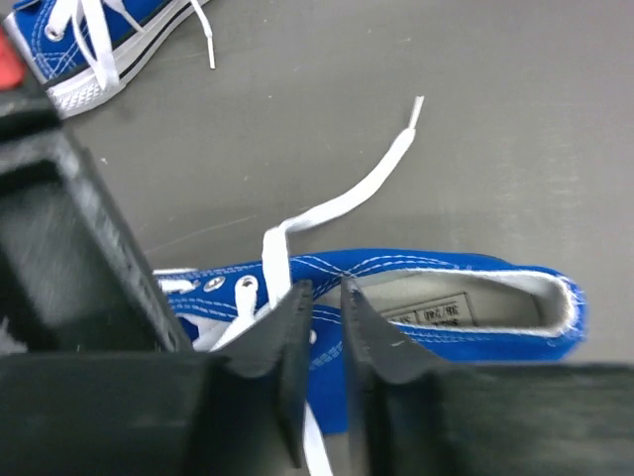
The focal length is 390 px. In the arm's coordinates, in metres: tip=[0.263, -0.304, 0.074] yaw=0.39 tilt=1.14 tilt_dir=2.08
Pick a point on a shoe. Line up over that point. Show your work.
Shoe: at (84, 49)
Spot straight below the gripper: (324, 288)
Offset right in the picture ≈ -0.157 m
Offset up in the picture ≈ 0.153 m
Picture right, in the arm's axes = (cos(yaw), sin(yaw)) = (cos(0.39), sin(0.39)) = (0.925, 0.380)
Picture up, in the arm's axes = (-sin(yaw), cos(yaw)) = (-0.380, 0.925)
Move = offset right × picture right + offset up × picture up = -0.157 × (0.925, 0.380) + 0.153 × (-0.380, 0.925) = (-0.203, 0.082) m
New position = tip + move = (0.263, -0.304) + (-0.203, 0.082) = (0.060, -0.222) m
Length of the move = √((-0.203)² + 0.082²) = 0.219 m
Lined up before the move (within 0.02 m)? 0.219 ≥ 0.02, so no
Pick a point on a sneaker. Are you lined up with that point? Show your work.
Sneaker: at (480, 307)
Spot straight below the gripper: (324, 288)
Offset right in the picture ≈ 0.060 m
Offset up in the picture ≈ -0.005 m
Picture right, in the arm's axes = (cos(yaw), sin(yaw)) = (cos(0.39), sin(0.39)) = (0.925, 0.380)
Picture up, in the arm's axes = (-sin(yaw), cos(yaw)) = (-0.380, 0.925)
Move = offset right × picture right + offset up × picture up = 0.060 × (0.925, 0.380) + (-0.005) × (-0.380, 0.925) = (0.057, 0.018) m
New position = tip + move = (0.263, -0.304) + (0.057, 0.018) = (0.320, -0.286) m
Length of the move = √(0.057² + 0.018²) = 0.060 m
Lined up (within 0.02 m)? 0.060 ≥ 0.02, so no
